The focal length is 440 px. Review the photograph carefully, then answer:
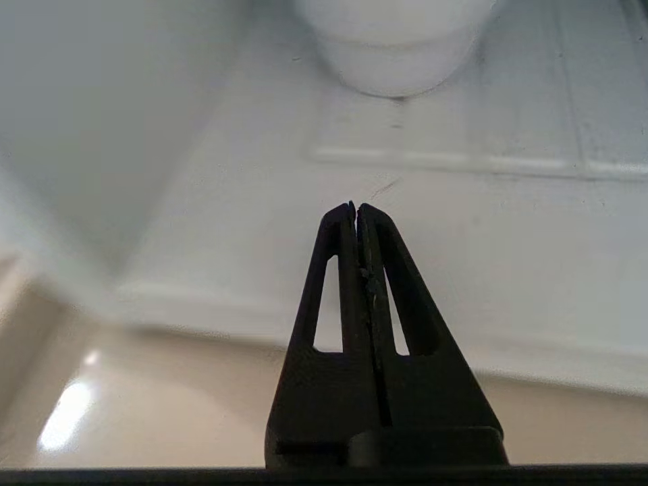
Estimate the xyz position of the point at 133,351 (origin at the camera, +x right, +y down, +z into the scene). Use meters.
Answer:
(-0.084, 0.047, 0.191)

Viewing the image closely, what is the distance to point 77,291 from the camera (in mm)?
156

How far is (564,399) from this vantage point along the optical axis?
158 millimetres

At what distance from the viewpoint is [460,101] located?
0.179 meters

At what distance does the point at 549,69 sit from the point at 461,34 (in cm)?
4.9

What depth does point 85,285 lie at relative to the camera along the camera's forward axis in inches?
5.89

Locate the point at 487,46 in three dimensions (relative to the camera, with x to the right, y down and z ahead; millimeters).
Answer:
(72, -87, 193)

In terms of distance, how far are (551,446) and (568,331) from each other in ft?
0.162

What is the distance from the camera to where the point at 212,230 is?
6.32 inches

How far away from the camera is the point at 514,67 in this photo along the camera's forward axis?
185mm

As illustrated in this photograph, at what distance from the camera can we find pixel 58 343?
0.646ft

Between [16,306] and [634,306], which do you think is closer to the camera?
[634,306]

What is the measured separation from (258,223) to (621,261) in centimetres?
12.0

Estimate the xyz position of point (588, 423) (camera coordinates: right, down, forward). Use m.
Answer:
(0.093, 0.063, 0.153)

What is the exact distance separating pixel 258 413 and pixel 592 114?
0.172 metres

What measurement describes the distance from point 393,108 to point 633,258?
10.2 centimetres

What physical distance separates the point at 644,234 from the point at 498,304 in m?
0.053

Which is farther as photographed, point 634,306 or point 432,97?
point 432,97

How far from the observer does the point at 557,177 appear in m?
0.155

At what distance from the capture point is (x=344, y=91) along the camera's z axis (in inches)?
7.46

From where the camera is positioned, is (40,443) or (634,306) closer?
(634,306)
